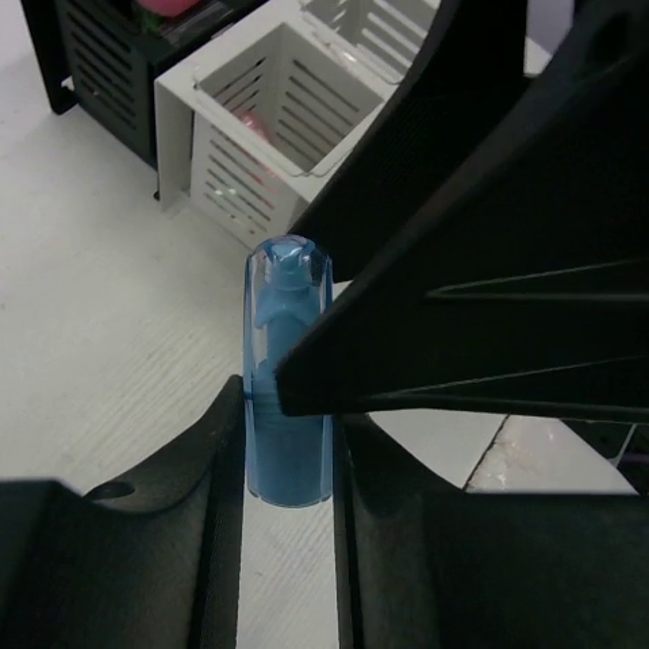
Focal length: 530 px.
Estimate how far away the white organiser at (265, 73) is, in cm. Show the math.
Physical size ~ 13.2 cm
Edges: (189, 193), (328, 27)
Size in pixels = sqrt((328 - 189)**2 + (193 - 27)**2) = 217 px
Depth = focal length * physical size / size in pixels = 530 * 13.2 / 217 = 32.2 cm
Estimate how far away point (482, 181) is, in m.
0.082
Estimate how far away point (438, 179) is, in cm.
14.6
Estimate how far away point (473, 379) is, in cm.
10.3
